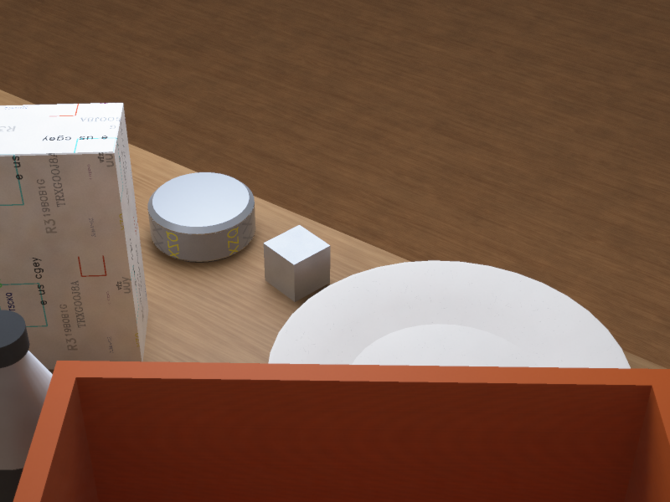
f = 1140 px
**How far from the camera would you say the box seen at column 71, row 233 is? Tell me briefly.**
Maybe 72.8cm.

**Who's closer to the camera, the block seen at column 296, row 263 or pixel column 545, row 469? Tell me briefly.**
The closer one is pixel column 545, row 469.

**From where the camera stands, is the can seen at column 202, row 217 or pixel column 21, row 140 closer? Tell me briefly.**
Looks like pixel column 21, row 140.

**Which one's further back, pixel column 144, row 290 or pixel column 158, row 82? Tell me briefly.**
Pixel column 158, row 82 is deeper.

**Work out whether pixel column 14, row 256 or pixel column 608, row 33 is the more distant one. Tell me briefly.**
The farther one is pixel column 608, row 33.

